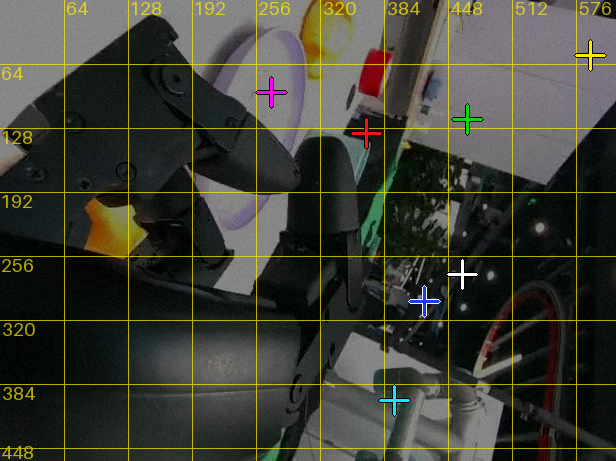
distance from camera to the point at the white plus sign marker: 16ft
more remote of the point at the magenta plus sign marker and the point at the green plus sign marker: The point at the green plus sign marker
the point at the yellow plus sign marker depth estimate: 6ft
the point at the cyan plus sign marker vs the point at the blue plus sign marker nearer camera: The point at the cyan plus sign marker
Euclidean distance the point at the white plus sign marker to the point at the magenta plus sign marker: 16ft
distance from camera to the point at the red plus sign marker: 4ft
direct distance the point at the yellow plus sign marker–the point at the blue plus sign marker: 12ft
